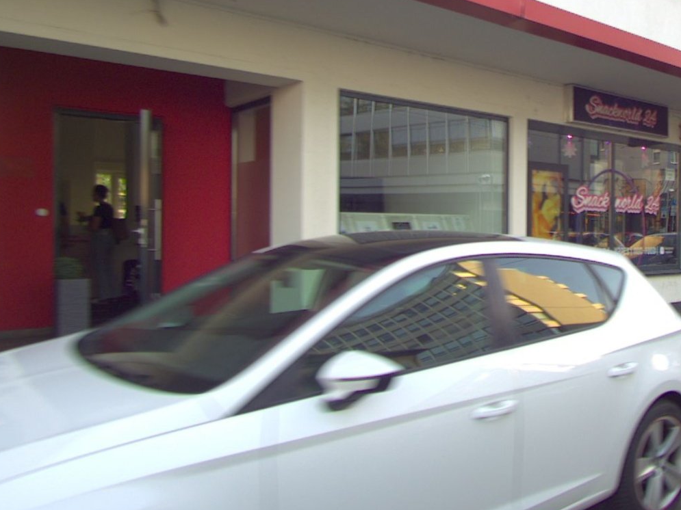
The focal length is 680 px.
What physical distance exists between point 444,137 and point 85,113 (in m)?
4.66

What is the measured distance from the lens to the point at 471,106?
8.15m

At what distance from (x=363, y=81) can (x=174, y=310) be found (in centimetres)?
477

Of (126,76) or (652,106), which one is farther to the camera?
(652,106)

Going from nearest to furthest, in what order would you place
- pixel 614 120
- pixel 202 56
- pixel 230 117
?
pixel 202 56 < pixel 230 117 < pixel 614 120

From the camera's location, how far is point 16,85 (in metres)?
7.37

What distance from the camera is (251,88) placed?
7942mm

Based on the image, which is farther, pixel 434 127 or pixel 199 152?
pixel 434 127

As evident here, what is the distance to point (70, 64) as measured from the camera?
25.0 feet

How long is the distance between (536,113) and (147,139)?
4.81 meters

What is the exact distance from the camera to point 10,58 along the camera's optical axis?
7352 mm

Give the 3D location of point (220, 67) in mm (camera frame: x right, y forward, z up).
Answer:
(-1124, 6661, 1724)

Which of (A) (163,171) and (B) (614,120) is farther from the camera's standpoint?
(B) (614,120)

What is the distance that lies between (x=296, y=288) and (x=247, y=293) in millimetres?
222

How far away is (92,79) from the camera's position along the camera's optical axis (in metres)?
7.75

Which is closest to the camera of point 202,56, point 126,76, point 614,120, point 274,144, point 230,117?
point 202,56

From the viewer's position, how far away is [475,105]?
8.14m

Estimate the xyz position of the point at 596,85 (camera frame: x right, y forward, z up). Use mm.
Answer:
(3606, 9124, 2312)

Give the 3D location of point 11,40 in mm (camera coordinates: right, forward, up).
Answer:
(-2614, 5894, 1673)

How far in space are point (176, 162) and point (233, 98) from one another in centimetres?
98

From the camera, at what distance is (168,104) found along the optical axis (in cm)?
820

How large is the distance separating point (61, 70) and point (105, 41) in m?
1.94

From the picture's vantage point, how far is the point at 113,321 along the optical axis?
133 inches
